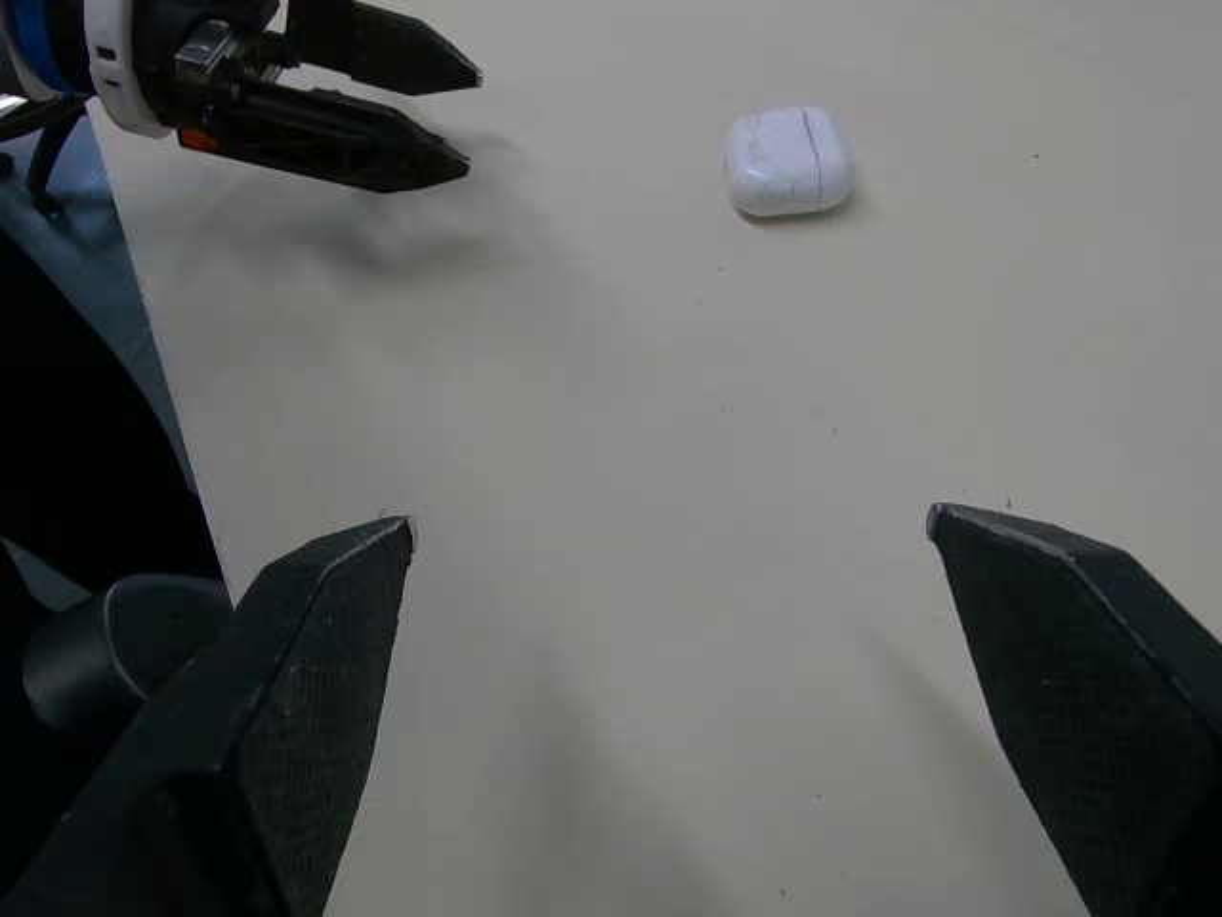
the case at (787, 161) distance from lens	25.8 centimeters.
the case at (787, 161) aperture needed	4.2 centimeters.
